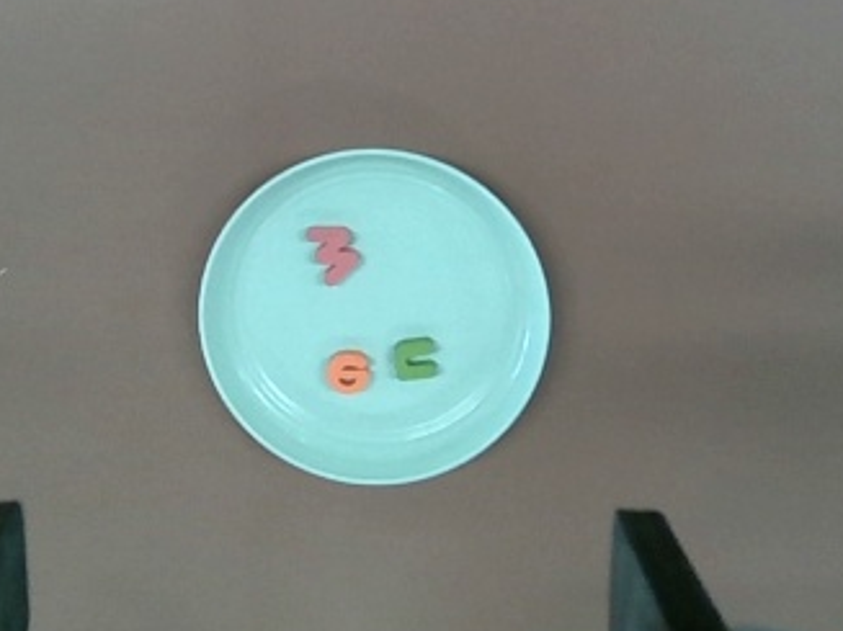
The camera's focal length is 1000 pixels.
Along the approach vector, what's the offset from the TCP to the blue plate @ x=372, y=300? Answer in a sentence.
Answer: Along the tool axis, the blue plate @ x=372, y=300 sits beyond the tool tip by 41.4 cm.
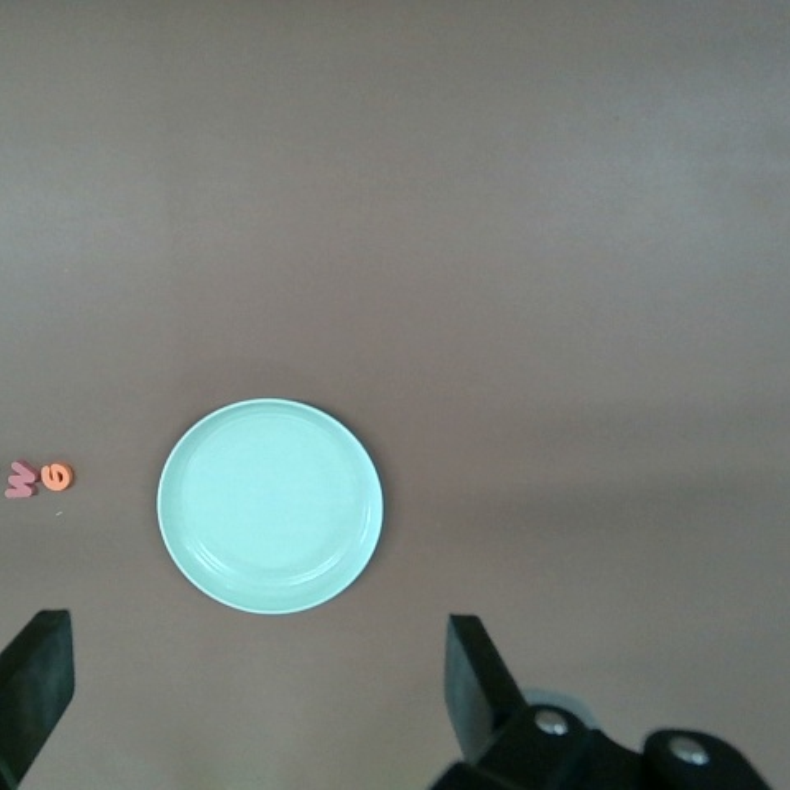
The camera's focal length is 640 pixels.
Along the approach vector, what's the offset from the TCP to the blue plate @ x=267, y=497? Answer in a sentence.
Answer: Along the tool axis, the blue plate @ x=267, y=497 sits beyond the tool tip by 40.9 cm.
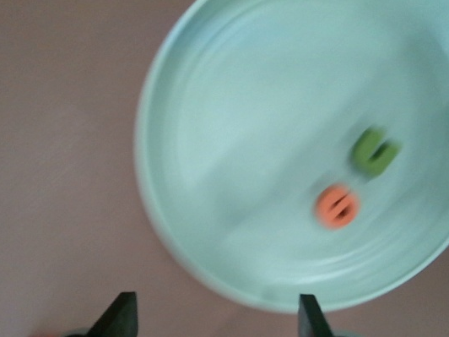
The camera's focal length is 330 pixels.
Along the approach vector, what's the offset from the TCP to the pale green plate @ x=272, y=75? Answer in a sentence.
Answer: Along the tool axis, the pale green plate @ x=272, y=75 sits beyond the tool tip by 3.5 cm.
